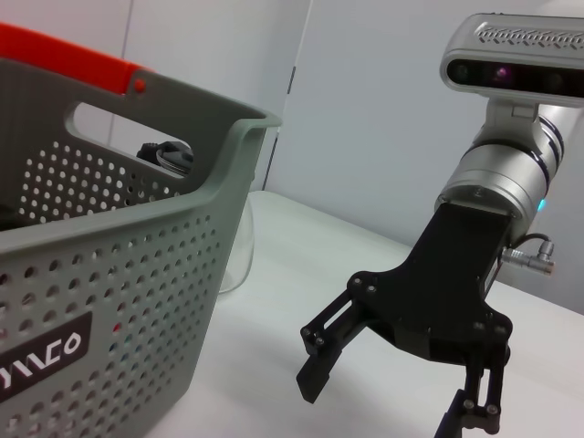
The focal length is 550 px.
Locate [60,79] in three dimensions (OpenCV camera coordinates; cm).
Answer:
(-16.2, -10.3, 40.3)

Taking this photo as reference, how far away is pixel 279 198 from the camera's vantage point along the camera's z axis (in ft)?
2.953

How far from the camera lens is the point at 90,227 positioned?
0.197 m

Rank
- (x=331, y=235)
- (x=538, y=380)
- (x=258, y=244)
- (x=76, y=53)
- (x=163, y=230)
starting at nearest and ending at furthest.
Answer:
(x=163, y=230)
(x=76, y=53)
(x=538, y=380)
(x=258, y=244)
(x=331, y=235)

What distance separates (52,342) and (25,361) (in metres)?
0.012

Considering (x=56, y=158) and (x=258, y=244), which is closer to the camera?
(x=56, y=158)

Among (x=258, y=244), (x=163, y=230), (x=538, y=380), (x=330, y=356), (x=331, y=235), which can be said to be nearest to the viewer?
(x=163, y=230)

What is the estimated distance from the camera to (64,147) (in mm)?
411

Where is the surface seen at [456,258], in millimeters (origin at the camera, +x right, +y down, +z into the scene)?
(103, 22, 337)

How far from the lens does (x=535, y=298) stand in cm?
76.7

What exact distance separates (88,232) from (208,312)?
6.11 inches

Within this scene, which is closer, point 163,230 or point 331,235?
point 163,230

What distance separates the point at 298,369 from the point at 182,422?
0.389 feet

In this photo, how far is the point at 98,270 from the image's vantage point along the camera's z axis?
221 mm

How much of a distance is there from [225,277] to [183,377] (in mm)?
206

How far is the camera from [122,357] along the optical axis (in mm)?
261

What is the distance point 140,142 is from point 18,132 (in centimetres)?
20.1

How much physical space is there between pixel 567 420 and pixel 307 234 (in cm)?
39.0

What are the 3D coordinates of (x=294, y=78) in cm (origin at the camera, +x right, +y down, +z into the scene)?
(1.2, -22.7, 87.3)

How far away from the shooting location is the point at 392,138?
0.840m

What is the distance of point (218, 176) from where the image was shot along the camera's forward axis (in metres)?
0.276

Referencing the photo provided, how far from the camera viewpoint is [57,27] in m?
0.460

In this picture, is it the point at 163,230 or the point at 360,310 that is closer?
the point at 163,230
